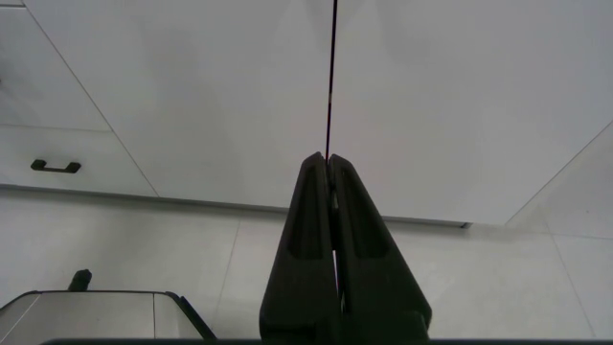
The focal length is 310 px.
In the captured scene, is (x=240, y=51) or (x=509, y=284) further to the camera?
(x=509, y=284)

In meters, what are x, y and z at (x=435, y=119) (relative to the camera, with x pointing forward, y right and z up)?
(0.424, 0.176, 0.074)

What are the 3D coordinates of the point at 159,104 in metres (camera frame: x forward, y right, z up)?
(0.474, -0.220, 0.105)

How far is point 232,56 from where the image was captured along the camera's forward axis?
1.278 ft

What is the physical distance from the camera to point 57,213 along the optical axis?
0.799 m

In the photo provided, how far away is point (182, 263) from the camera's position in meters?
0.708

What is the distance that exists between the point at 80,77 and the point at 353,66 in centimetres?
39.2

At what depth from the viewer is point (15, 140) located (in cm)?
60.2

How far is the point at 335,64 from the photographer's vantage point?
37.9 cm

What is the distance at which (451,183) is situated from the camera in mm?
525

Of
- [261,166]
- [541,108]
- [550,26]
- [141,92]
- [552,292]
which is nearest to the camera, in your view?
[550,26]

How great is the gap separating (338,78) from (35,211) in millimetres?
867

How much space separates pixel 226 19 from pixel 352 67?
0.156 metres

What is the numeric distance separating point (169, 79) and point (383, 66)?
0.941ft

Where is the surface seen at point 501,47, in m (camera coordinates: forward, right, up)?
(0.337, 0.212, 0.138)

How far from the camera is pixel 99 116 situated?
0.515 m

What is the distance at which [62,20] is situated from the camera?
0.386m

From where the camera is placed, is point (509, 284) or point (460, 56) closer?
point (460, 56)

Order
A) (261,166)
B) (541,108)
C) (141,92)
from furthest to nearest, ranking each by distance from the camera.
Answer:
(261,166) → (141,92) → (541,108)

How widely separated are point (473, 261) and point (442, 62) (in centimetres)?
51.1

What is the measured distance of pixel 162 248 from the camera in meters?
0.729

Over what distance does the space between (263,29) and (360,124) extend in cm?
18.1

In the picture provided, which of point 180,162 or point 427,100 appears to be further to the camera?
point 180,162
